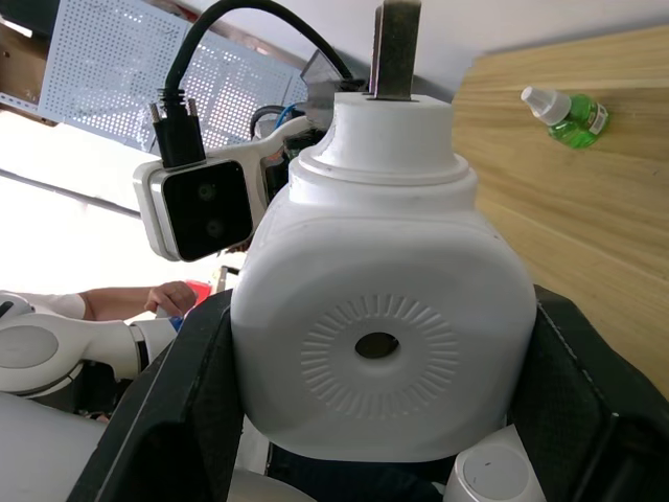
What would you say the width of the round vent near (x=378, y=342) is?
Around 0.029 meters
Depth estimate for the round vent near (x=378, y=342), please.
Around 0.079 meters
